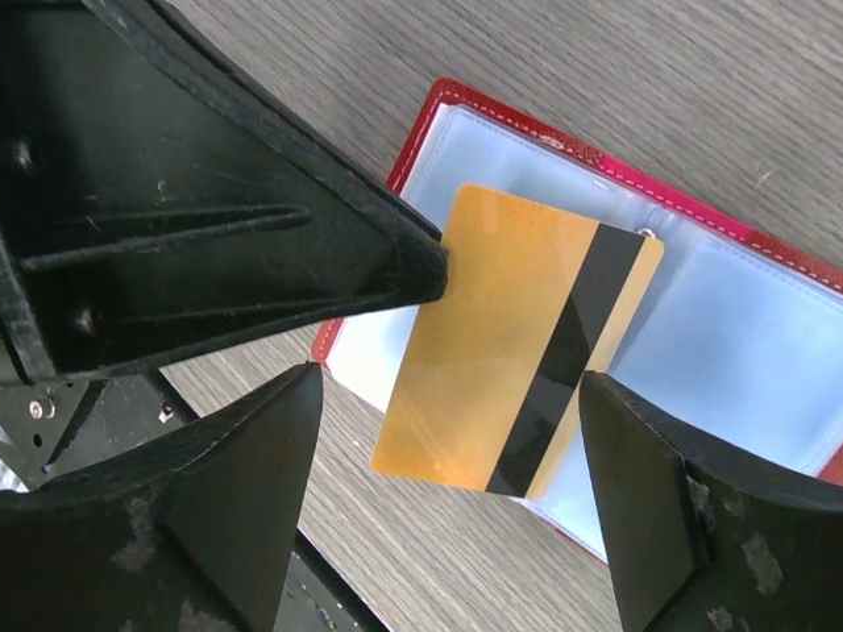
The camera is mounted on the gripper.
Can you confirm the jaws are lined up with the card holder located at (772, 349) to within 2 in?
no

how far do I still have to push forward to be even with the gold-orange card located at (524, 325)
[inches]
0.3 in

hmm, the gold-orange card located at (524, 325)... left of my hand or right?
right

